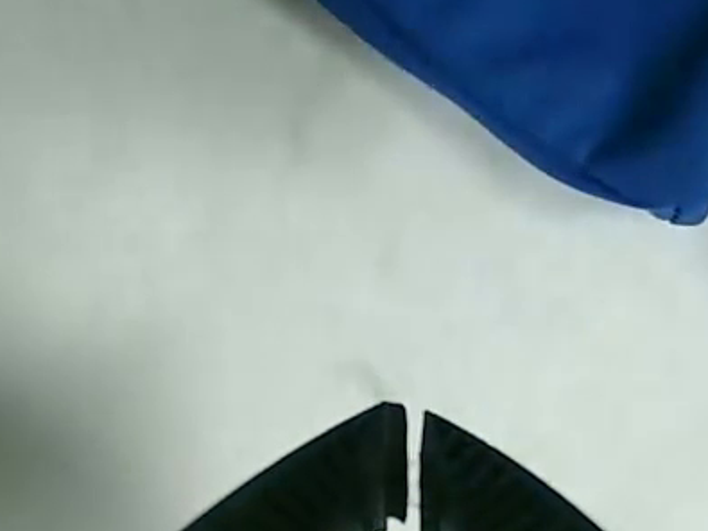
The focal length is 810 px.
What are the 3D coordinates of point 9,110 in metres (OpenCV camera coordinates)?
(-0.071, -0.032, 0.181)

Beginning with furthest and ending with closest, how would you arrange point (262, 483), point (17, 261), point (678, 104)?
point (17, 261), point (678, 104), point (262, 483)

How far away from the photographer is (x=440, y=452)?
0.389 feet

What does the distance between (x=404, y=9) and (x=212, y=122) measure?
48 millimetres

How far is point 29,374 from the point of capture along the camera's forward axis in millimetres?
191

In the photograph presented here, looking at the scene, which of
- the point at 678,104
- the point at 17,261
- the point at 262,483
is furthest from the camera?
the point at 17,261

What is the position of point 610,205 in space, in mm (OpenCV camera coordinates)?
(58, -14, 179)

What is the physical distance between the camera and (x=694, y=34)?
153 mm

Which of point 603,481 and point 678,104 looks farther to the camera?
point 603,481

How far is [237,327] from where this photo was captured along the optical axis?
0.615 feet

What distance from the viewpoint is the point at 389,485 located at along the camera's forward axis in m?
0.123

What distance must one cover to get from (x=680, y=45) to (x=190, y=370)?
12.6cm

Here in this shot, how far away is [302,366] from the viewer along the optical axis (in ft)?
0.619

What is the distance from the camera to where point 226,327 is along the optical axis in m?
0.188

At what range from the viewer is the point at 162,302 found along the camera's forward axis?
0.614 feet

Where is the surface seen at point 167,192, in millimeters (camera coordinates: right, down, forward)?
(-40, -15, 182)

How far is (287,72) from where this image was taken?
177 mm

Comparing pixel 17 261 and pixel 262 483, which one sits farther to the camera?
pixel 17 261

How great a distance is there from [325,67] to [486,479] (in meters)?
0.101

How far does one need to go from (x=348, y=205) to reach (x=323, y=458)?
77mm

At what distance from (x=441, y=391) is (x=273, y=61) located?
0.082 meters

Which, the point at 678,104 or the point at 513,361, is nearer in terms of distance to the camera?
the point at 678,104

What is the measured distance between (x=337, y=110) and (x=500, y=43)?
1.49 inches
